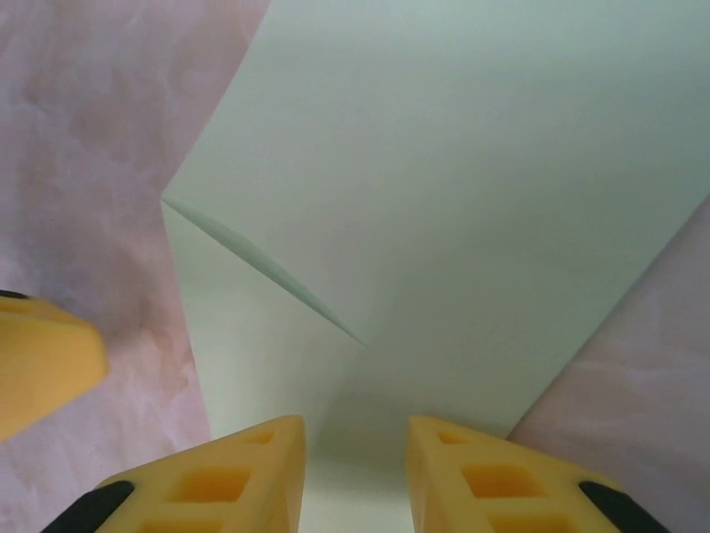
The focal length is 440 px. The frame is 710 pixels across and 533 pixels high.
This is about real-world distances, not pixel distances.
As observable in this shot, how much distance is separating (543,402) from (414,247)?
0.122 ft

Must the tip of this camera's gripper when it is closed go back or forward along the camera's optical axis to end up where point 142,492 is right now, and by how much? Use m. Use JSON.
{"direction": "back", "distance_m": 0.032}

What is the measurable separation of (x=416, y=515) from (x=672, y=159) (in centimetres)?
7.6

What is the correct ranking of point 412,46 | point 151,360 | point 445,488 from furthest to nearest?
point 151,360 → point 412,46 → point 445,488

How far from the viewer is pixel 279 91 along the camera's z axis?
0.10m

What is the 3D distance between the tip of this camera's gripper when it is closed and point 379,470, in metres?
0.009

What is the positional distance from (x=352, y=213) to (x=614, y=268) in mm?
50

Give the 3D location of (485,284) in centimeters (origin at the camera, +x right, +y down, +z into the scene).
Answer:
(2.4, 0.3, 8.1)

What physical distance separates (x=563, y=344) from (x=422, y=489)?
35 mm

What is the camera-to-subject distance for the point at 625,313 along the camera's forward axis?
0.07 meters

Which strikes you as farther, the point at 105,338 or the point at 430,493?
the point at 105,338

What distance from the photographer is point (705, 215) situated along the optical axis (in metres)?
0.07

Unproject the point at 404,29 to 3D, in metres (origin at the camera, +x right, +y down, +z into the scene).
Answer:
(0.010, -0.047, 0.085)

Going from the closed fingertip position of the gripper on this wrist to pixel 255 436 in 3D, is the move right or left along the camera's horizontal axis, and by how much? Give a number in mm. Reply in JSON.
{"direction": "left", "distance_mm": 19}

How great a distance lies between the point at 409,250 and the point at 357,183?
18mm

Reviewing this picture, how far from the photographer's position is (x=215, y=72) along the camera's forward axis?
11.2 centimetres

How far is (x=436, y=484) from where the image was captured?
0.210 feet

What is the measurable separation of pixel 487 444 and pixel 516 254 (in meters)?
0.03

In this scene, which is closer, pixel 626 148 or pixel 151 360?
pixel 626 148

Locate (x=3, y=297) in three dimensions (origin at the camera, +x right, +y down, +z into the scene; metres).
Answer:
(-0.097, 0.007, 0.119)

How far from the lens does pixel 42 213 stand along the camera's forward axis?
6.27 inches

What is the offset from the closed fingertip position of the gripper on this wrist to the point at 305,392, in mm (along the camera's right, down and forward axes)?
(-12, -7, 10)

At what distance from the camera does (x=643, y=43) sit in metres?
0.07

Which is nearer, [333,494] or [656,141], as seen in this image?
[656,141]

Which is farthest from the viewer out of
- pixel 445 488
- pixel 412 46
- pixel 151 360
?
pixel 151 360

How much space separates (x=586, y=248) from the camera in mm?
73

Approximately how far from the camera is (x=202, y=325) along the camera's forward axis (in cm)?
12.0
